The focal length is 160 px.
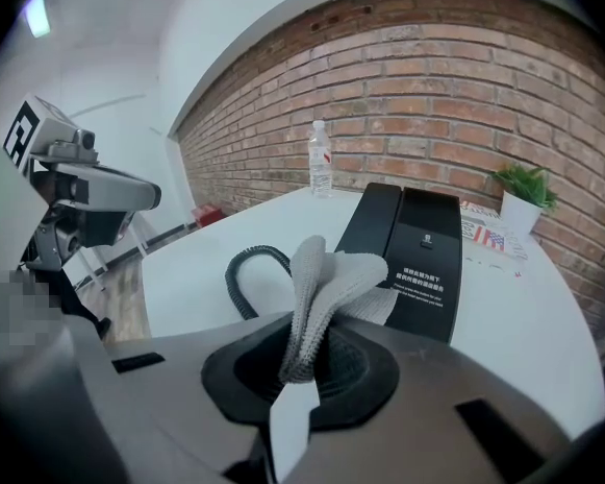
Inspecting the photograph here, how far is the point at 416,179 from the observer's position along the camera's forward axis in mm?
377

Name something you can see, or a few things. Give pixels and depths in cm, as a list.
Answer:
- cloth [325, 281]: 10.8 cm
- phone [413, 256]: 12.6 cm

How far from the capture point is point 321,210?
0.40 meters

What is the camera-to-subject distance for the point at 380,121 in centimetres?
35.9

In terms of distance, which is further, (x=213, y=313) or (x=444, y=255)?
(x=213, y=313)

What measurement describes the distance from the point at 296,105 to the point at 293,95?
0.156ft

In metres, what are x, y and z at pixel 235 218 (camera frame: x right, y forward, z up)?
(-0.177, 0.398, 0.061)

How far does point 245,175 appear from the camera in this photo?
910 mm

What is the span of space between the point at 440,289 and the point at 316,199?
0.42m

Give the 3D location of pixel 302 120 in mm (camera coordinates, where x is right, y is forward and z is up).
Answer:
(-2, 509, 463)

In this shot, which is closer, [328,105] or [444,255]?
[444,255]

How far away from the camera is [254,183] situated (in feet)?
2.89

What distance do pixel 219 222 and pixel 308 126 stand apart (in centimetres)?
46.6

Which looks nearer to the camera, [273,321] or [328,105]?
[273,321]

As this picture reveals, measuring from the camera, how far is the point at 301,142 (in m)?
0.56

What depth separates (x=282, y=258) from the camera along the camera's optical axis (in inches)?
8.73

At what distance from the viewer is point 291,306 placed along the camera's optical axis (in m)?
0.17

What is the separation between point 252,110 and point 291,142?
1.051 ft
